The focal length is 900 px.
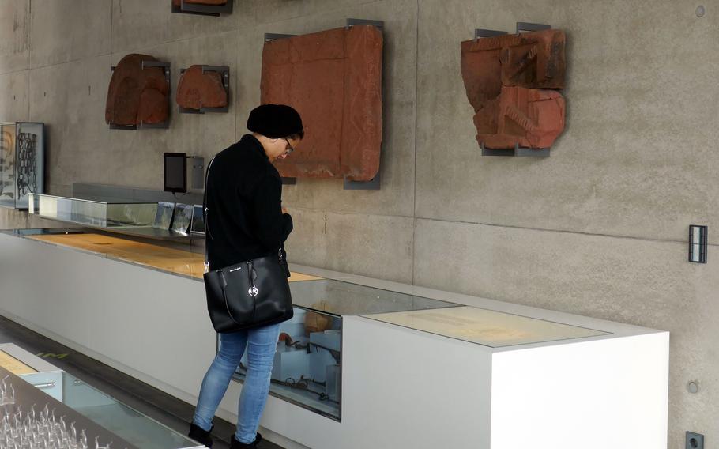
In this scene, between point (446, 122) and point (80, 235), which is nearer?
point (446, 122)

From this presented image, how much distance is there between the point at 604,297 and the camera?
404 cm

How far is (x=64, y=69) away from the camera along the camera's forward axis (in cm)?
1000

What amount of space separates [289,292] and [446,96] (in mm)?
1569

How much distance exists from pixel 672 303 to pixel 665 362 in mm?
250

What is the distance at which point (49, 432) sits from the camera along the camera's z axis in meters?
2.16

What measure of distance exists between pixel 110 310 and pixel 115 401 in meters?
3.90

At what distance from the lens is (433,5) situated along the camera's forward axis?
197 inches

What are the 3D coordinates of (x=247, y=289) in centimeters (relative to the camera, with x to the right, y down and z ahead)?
(-48, 28, 389)

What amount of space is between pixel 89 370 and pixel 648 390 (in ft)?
13.3

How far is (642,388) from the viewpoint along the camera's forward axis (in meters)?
3.70

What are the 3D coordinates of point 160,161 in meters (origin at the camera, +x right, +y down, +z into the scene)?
(-1.75, -0.55, 7.91)

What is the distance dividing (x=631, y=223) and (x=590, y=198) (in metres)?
0.26

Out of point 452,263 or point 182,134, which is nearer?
point 452,263

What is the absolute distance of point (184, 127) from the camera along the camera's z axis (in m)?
7.53

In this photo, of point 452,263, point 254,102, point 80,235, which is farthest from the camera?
point 80,235

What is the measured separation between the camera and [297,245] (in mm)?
6199

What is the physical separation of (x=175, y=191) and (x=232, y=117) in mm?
925

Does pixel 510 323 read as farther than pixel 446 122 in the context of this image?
No

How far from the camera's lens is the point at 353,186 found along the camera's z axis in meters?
5.30

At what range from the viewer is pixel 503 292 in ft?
15.0

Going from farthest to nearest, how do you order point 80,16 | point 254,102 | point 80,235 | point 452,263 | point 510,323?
point 80,16 > point 80,235 > point 254,102 > point 452,263 > point 510,323

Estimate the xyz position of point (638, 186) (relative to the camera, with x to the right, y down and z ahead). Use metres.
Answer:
(1.21, -0.16, 3.89)
